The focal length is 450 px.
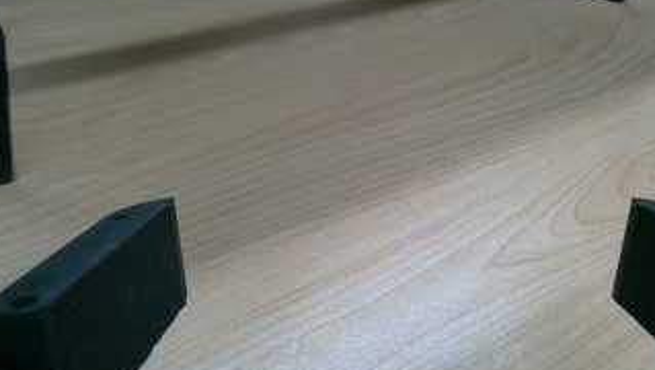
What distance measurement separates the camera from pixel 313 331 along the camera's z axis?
0.561ft

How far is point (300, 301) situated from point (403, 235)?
5.9 cm

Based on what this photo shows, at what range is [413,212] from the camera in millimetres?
222

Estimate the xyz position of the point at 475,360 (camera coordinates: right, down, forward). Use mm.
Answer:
(54, 64, 158)

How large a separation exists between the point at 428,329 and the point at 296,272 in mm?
61

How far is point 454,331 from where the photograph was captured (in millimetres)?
168

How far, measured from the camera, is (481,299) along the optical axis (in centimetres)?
17.9

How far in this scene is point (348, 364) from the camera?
0.524 feet

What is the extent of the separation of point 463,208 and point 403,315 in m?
0.073

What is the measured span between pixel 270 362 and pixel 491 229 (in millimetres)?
119

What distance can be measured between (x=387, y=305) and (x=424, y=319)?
1.6 centimetres

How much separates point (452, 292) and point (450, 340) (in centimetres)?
2.3

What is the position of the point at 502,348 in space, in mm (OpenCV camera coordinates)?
(65, 61, 161)

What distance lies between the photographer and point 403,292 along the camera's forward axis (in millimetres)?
183

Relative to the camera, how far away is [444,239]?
20.6 cm

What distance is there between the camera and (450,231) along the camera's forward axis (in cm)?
21.0

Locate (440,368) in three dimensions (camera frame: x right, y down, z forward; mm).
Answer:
(40, 66, 156)

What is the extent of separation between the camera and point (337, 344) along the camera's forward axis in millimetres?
166
